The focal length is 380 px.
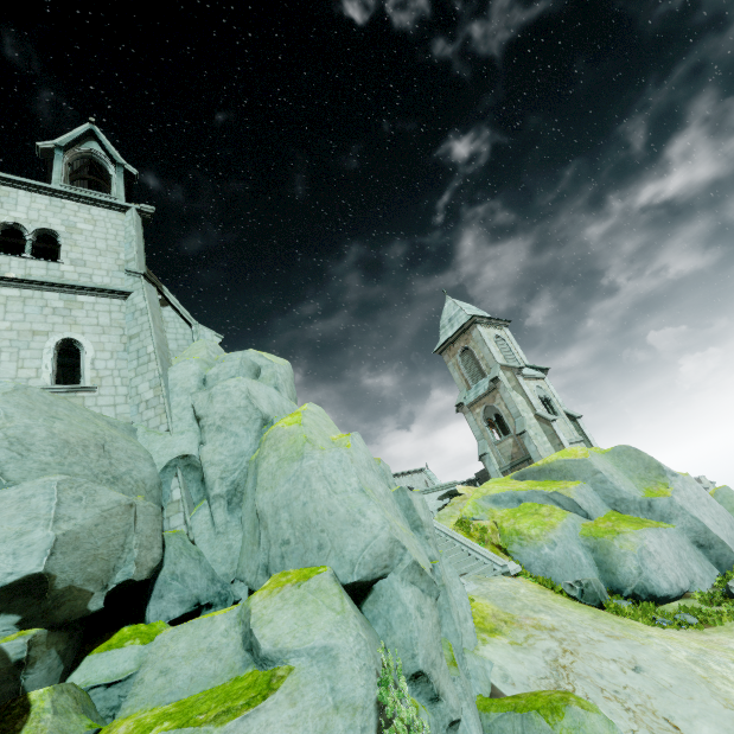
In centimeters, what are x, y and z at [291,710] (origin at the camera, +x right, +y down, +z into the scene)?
(-100, 452, 499)

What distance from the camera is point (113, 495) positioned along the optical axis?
7.46m

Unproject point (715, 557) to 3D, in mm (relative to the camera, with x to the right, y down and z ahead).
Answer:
(15865, 8707, 17368)

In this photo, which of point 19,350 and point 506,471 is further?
point 506,471

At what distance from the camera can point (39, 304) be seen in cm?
1272

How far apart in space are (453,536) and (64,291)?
1812 cm

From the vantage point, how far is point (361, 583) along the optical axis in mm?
7170

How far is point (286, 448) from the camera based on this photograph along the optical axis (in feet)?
29.0

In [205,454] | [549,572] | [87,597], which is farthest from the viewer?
[549,572]

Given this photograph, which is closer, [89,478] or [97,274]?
[89,478]

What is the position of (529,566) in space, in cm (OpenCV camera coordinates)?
(707, 868, 1656)

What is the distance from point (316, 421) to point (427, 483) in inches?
1624

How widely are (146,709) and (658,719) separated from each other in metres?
10.2

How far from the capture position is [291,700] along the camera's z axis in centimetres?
509

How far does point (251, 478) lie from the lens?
368 inches

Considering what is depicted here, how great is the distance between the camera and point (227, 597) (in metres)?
9.65

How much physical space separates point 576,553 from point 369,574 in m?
13.5

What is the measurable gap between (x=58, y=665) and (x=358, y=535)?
549 cm

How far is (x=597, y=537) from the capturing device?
16.7 m

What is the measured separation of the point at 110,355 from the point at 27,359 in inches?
84.2

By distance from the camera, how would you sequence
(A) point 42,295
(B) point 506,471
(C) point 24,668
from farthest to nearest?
1. (B) point 506,471
2. (A) point 42,295
3. (C) point 24,668

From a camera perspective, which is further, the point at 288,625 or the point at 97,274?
the point at 97,274

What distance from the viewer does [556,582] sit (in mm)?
15935
